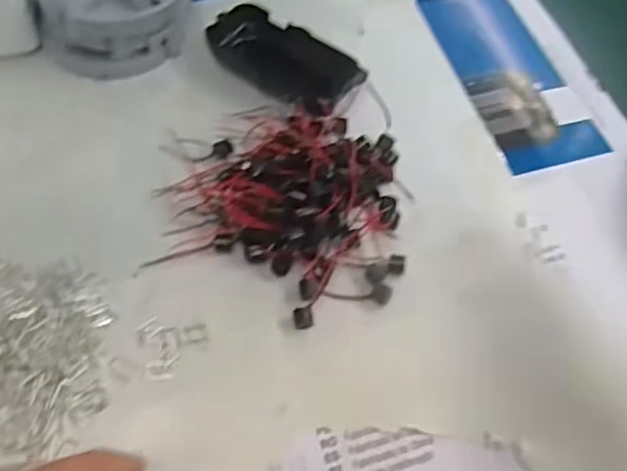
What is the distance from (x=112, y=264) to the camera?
397mm

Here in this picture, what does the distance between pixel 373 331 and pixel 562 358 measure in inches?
4.26

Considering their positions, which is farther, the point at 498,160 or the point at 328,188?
the point at 498,160

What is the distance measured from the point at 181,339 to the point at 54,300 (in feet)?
0.251

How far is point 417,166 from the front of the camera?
432 millimetres

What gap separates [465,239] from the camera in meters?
0.407

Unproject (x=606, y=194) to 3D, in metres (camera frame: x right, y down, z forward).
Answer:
(0.192, -0.027, 0.424)

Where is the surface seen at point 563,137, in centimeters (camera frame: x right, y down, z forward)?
(17.7, -6.9, 45.5)

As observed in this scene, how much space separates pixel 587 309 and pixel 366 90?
0.210 metres

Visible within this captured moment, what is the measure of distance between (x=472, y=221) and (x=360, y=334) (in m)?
0.104

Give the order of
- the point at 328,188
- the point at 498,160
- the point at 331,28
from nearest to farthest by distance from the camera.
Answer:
the point at 328,188
the point at 498,160
the point at 331,28

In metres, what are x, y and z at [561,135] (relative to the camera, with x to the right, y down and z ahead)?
(0.176, -0.071, 0.456)

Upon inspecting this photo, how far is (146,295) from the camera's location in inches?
15.29

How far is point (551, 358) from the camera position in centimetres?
37.7

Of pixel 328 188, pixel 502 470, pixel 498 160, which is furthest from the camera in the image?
pixel 498 160

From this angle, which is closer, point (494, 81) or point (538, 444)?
point (538, 444)

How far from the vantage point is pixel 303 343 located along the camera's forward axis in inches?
14.75

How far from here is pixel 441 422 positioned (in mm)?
357

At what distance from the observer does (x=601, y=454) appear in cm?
34.6

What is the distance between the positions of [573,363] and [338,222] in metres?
0.155

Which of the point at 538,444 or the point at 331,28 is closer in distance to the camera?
the point at 538,444

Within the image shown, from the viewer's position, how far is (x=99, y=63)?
46.5 cm

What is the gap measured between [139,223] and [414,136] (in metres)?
0.191
